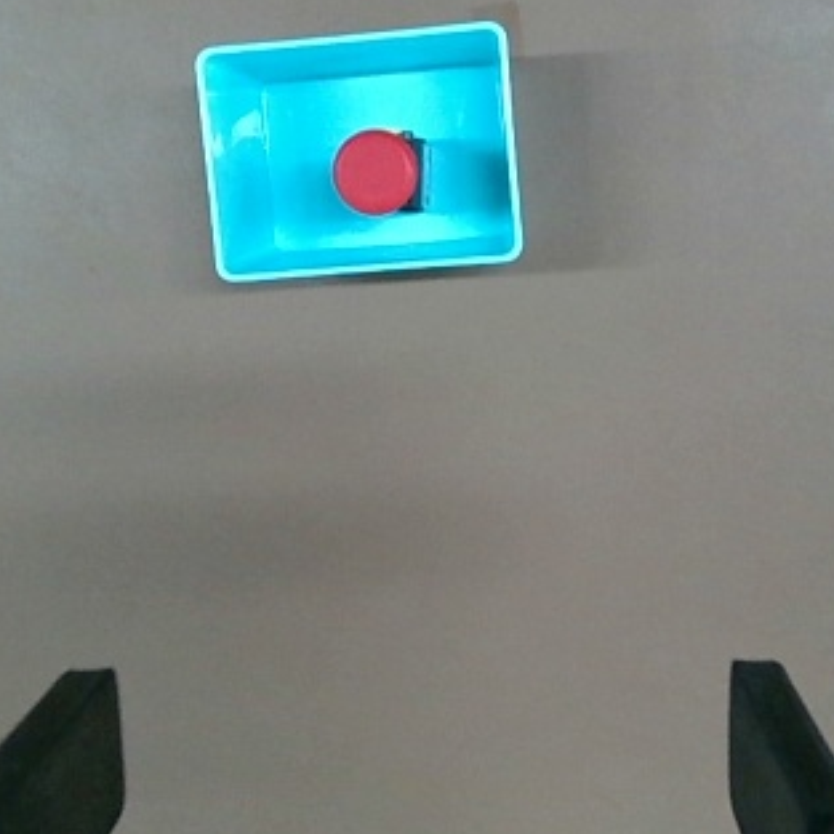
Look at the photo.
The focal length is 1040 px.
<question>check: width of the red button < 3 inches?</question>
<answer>Yes.</answer>
